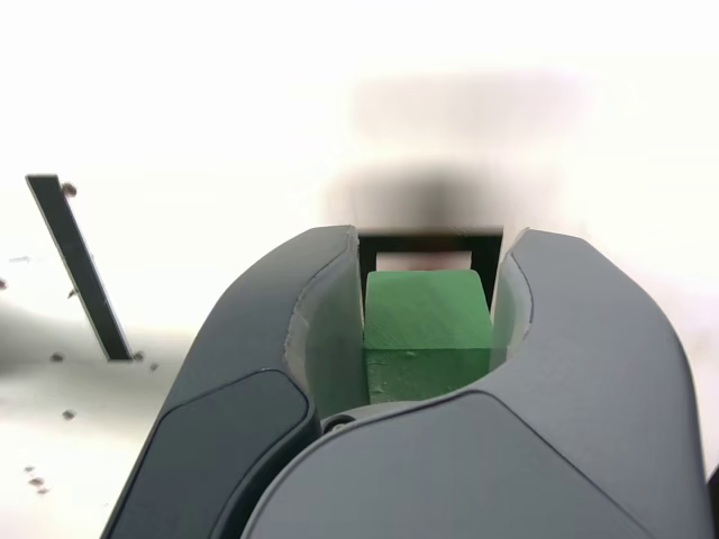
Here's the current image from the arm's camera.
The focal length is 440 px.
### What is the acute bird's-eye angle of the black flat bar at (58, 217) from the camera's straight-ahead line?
4 deg

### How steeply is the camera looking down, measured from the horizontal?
58 deg

